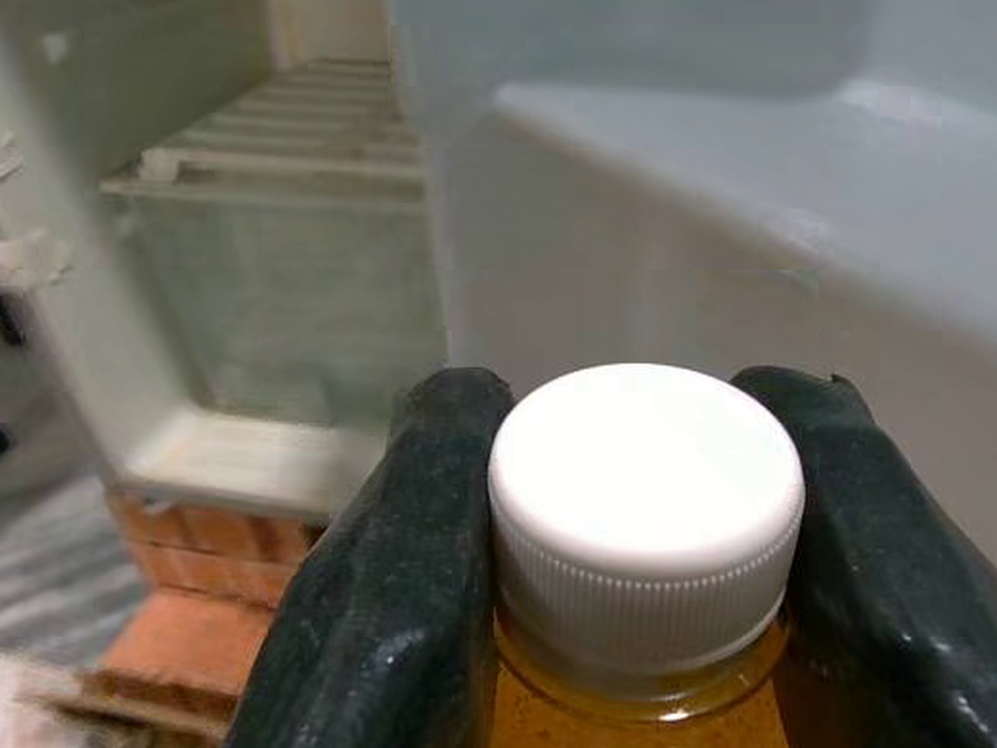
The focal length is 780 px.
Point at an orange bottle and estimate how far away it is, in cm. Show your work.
Position in the image: (647, 484)
Edge pixels: (500, 593), (783, 593)
Size in the image = 783 - 500 = 283 px
True size ≈ 2.4 cm
Distance = focal length * true size / size in the image = 780 * 2.4 / 283 = 6.6 cm
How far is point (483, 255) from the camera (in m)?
0.283
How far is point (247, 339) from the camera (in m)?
0.651
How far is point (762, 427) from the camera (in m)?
0.071
